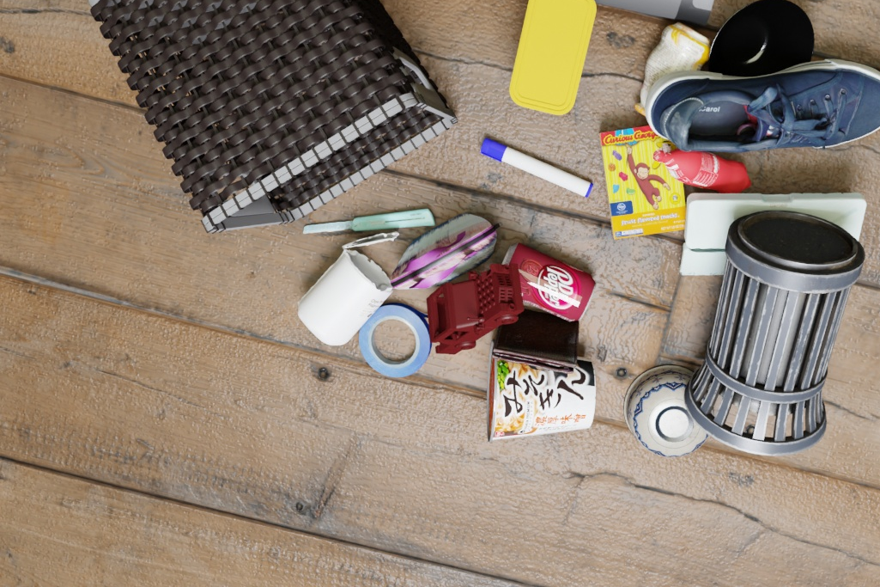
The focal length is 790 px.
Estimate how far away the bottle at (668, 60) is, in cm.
91.2
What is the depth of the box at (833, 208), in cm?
91.9
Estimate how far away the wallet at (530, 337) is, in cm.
94.3
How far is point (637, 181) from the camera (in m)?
0.93
